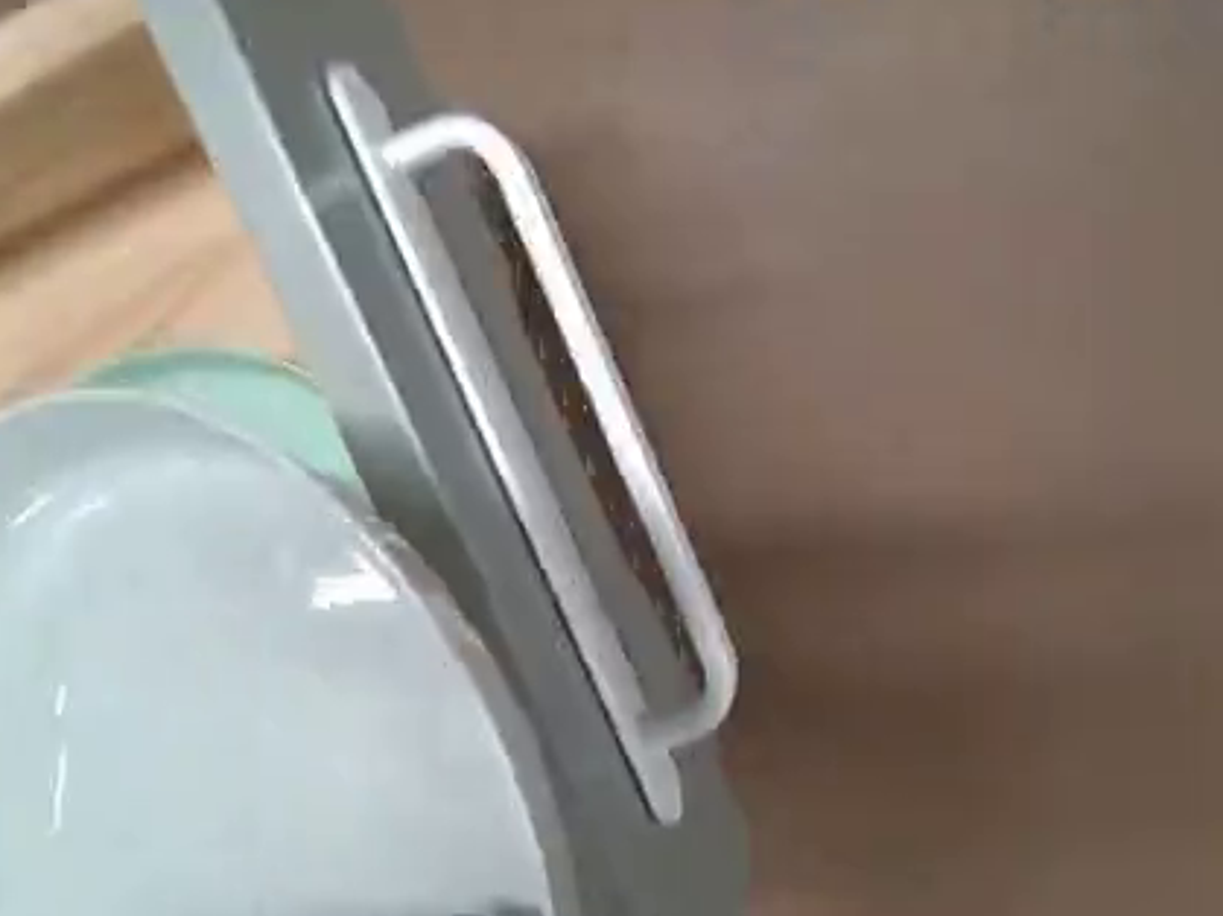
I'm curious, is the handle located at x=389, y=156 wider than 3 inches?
no
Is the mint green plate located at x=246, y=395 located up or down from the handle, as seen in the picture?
down
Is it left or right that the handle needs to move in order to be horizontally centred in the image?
right
